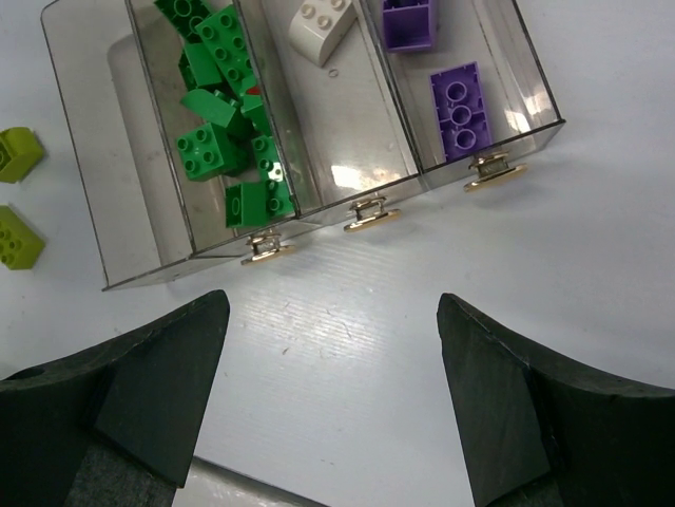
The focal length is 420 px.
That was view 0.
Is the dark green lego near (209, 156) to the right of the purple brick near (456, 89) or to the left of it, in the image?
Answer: left
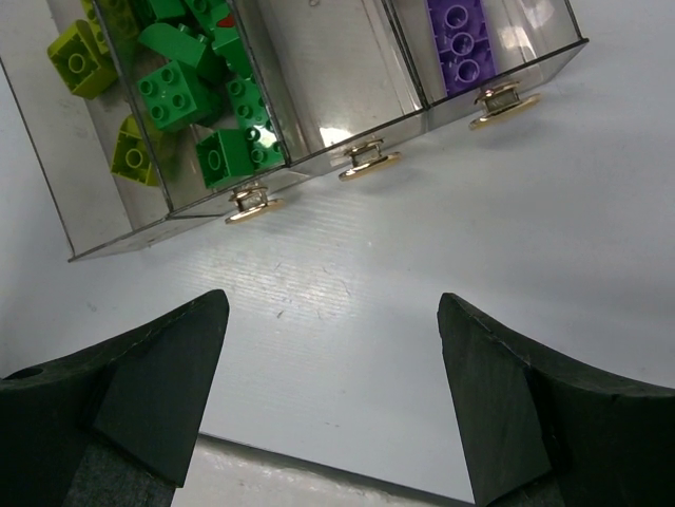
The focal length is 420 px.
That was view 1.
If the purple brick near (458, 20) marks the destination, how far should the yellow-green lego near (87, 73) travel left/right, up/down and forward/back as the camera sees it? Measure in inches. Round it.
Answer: right by 10 inches, up by 0 inches, back by 2 inches
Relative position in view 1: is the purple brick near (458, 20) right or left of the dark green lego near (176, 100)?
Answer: right
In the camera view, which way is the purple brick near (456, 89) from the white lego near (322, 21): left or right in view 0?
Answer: right
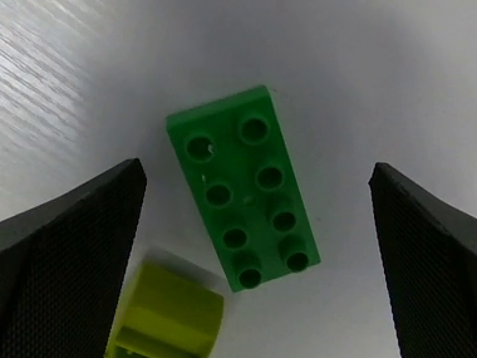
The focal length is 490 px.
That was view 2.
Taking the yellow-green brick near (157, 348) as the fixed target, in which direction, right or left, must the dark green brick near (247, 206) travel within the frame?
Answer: left
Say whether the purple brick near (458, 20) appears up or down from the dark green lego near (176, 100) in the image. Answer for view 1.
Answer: up
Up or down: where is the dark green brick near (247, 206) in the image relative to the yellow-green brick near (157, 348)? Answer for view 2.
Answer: up
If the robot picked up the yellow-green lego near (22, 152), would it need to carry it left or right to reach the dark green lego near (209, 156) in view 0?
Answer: right
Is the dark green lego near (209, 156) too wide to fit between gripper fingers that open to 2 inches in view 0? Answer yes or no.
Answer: no
